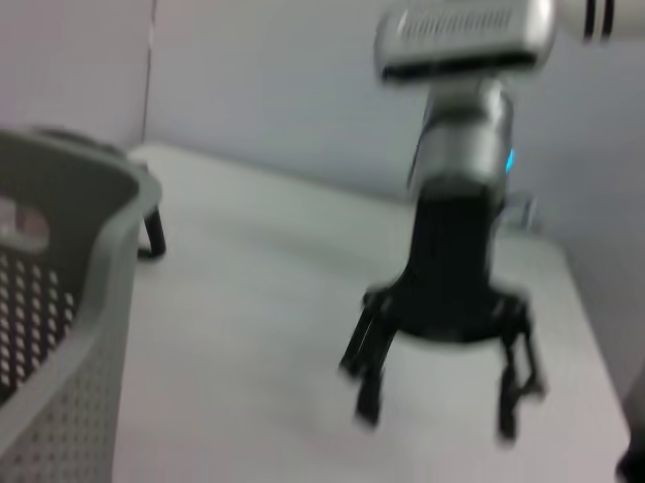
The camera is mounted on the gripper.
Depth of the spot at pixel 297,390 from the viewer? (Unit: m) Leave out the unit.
0.454
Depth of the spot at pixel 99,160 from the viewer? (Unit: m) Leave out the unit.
0.291
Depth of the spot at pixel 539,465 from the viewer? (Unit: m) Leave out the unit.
0.433
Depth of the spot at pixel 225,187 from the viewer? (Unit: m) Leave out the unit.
0.769
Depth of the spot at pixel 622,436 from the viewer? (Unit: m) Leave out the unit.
0.479
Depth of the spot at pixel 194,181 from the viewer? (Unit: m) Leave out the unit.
0.770
